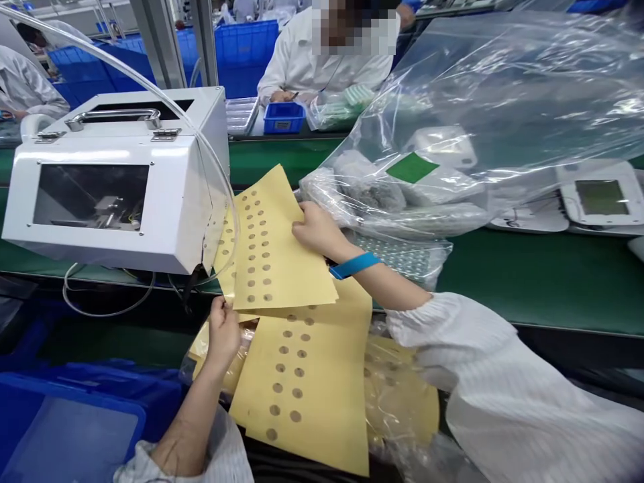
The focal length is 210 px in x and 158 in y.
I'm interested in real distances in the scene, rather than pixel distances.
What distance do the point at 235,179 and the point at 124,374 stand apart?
105.0 cm

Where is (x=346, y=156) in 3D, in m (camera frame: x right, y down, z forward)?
(0.040, -0.217, 0.473)

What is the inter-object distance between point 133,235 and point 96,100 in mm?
302

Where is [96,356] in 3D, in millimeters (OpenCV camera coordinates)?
(-1077, 818, 707)

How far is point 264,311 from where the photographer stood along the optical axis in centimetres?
35.2

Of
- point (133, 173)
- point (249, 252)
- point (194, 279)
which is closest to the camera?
point (133, 173)

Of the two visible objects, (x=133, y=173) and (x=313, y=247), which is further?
(x=313, y=247)

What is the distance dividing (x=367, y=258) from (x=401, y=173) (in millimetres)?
186

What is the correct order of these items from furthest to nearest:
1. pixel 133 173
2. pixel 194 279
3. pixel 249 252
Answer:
pixel 249 252
pixel 194 279
pixel 133 173

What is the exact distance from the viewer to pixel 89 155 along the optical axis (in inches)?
5.32

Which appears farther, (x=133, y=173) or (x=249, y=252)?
(x=249, y=252)

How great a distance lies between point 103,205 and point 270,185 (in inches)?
12.57

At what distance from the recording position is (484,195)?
611 millimetres

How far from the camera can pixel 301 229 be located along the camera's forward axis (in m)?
0.338

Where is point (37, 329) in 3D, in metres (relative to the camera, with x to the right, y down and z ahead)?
(-1.080, 0.500, 0.445)

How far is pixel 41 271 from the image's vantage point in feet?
0.764

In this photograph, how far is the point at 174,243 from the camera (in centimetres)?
16.1

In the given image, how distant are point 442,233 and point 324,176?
0.690 ft

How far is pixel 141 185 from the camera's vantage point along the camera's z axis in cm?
15.2

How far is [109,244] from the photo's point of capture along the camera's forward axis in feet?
0.457

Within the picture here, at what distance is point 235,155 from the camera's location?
0.783 meters

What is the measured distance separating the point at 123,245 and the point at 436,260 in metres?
0.461
